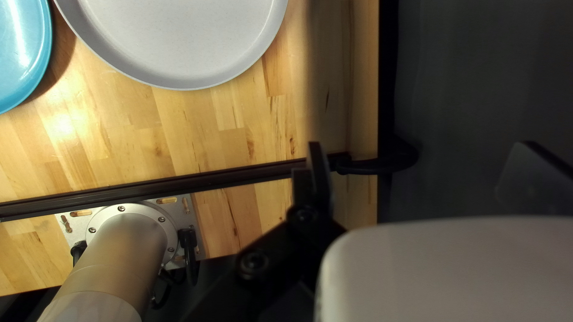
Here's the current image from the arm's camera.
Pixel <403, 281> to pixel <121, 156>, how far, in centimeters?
43.3
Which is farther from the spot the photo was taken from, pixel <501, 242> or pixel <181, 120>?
pixel <181, 120>
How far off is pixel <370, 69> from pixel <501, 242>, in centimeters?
37.4
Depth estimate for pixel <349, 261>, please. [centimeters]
7.1
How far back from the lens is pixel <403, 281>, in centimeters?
6.5
